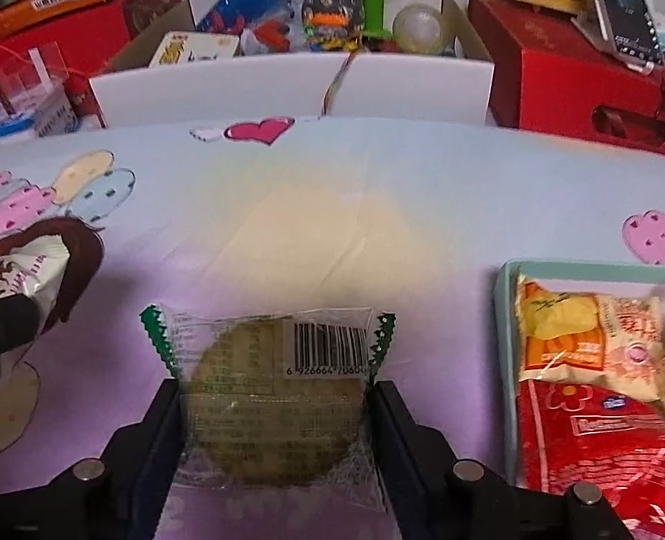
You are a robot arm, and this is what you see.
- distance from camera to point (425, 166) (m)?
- 0.296 metres
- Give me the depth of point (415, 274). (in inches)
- 9.2 inches
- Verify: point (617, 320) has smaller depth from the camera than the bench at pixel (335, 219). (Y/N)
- Y
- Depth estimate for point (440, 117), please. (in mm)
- 369 millimetres
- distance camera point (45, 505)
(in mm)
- 55 millimetres
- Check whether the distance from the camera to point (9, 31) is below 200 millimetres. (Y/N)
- N
